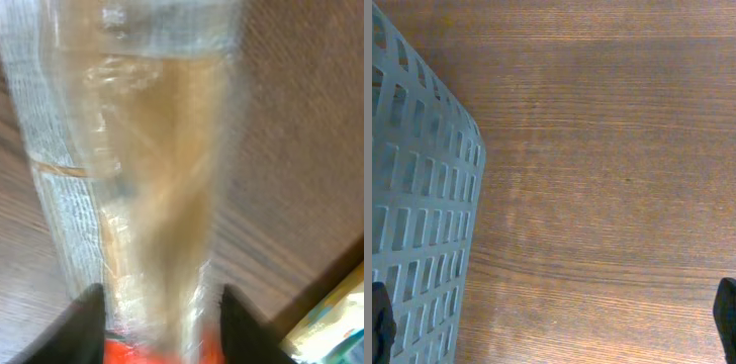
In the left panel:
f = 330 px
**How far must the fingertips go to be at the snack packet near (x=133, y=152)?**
roughly 7 cm

